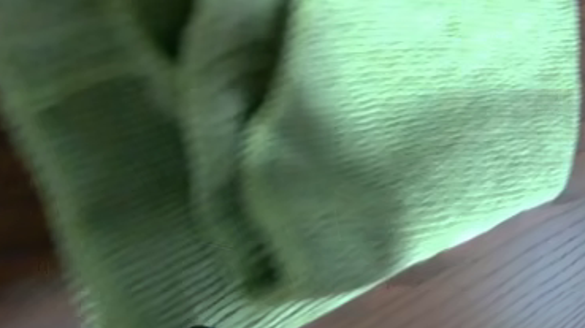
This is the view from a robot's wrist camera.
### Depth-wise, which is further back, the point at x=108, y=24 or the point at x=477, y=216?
The point at x=477, y=216.

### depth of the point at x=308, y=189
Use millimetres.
114 millimeters.

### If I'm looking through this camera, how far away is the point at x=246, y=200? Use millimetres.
107 millimeters.

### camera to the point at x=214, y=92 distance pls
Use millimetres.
106 millimeters.

